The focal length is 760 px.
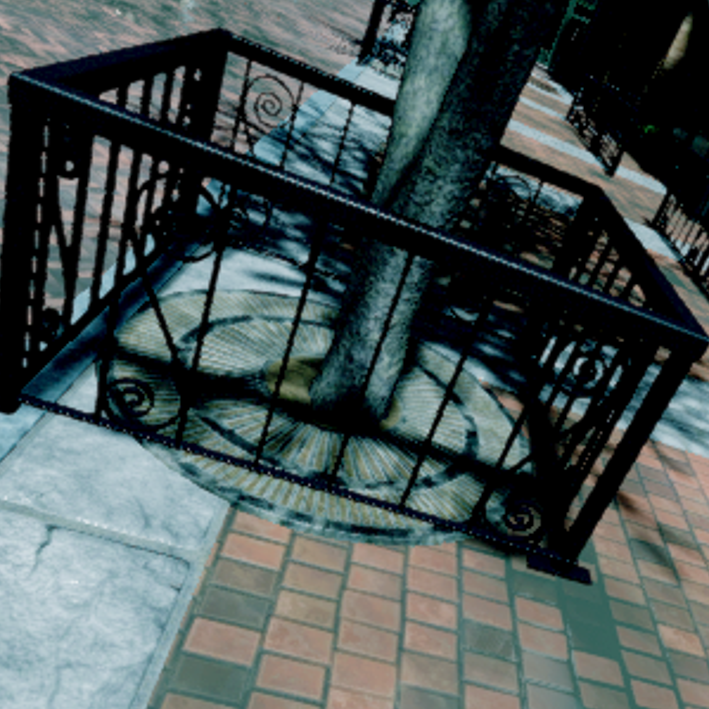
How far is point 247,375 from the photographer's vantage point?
328 cm

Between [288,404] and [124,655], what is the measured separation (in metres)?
1.40

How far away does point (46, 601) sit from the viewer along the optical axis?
6.60ft

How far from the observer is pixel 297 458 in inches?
112

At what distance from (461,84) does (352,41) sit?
15.3 meters

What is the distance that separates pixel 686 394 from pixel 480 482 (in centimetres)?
243

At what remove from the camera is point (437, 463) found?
3.11 m

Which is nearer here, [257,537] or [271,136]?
[257,537]

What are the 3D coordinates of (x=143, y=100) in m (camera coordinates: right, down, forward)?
(-0.75, -0.91, 3.14)

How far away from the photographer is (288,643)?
6.88ft

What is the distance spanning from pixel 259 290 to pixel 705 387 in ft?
10.2

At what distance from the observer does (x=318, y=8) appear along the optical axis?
20.3 metres

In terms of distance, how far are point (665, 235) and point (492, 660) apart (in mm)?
8179

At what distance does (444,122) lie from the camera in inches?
101

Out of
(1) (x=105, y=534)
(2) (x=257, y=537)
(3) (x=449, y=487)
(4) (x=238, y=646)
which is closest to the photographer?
(4) (x=238, y=646)

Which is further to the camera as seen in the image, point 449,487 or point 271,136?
point 271,136

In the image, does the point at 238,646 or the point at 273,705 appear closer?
the point at 273,705

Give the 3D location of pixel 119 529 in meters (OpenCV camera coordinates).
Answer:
(-0.67, 0.53, 2.31)

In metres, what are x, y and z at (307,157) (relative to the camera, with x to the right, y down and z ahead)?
(-0.33, -1.59, 6.77)

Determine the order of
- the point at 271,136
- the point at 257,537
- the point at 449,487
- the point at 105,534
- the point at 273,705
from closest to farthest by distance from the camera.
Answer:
the point at 273,705, the point at 105,534, the point at 257,537, the point at 449,487, the point at 271,136

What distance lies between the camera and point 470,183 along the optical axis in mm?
2647

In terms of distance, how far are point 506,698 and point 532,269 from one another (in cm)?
128

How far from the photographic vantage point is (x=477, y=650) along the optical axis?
2.27 meters
